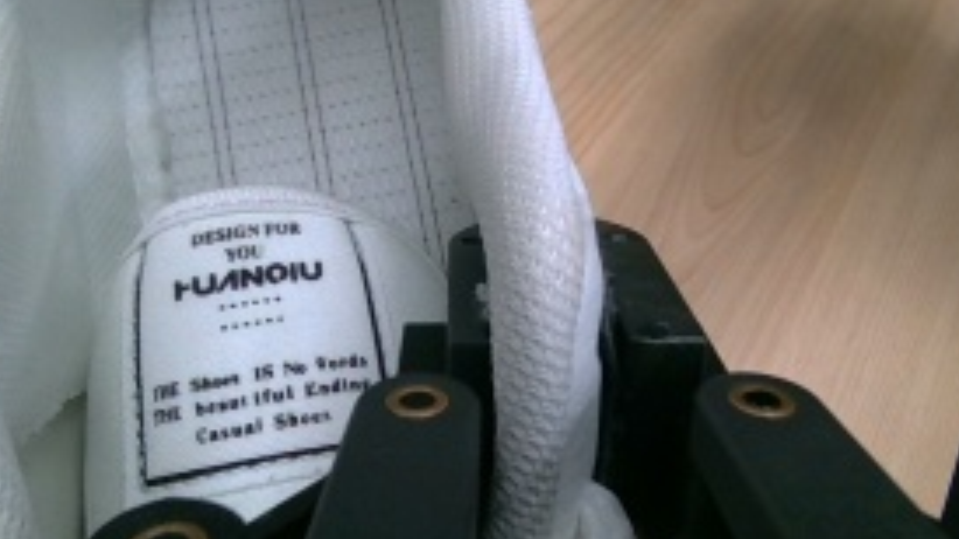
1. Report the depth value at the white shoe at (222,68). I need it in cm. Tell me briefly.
Looks like 16.4 cm.
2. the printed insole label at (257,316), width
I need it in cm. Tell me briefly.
Roughly 3.8 cm.
